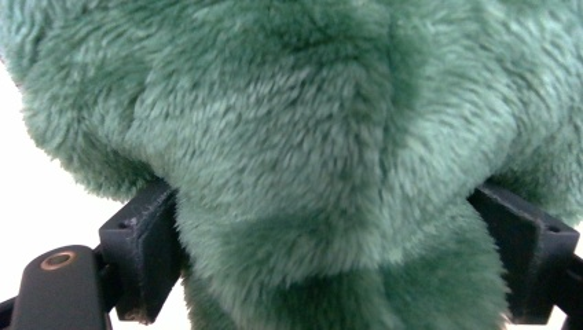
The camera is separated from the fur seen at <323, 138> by 6.5cm.
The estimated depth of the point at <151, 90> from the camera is 7.0cm.
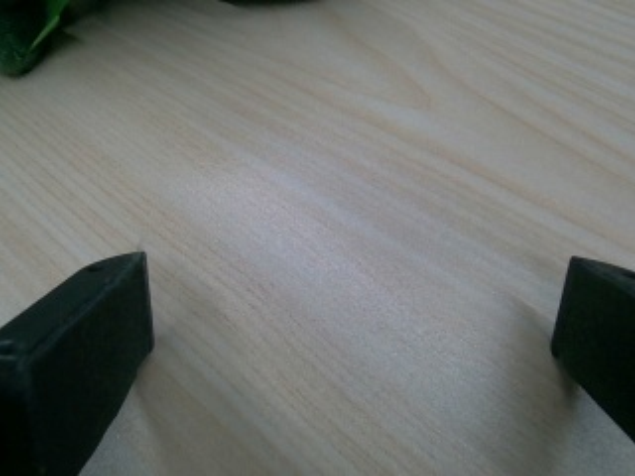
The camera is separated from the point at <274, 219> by 11.4cm.
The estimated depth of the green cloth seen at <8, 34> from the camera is 13.6cm.
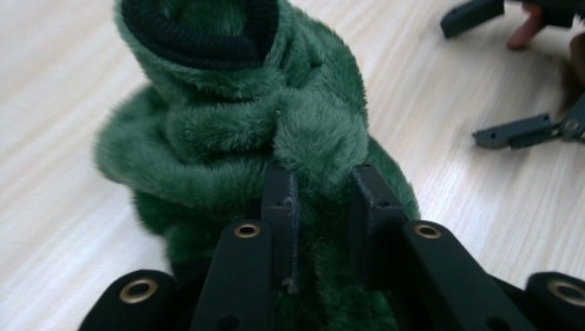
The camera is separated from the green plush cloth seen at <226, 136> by 9.8cm.
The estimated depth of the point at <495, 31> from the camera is 24.7cm.
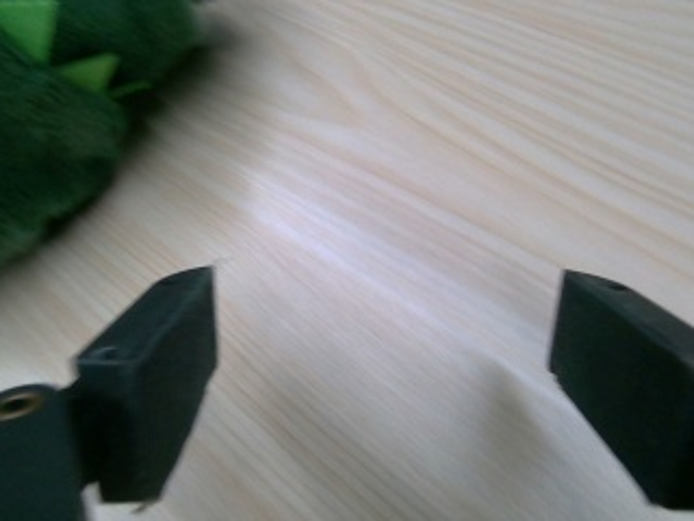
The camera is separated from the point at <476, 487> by 10.7cm.
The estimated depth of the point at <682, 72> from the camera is 16.9cm.
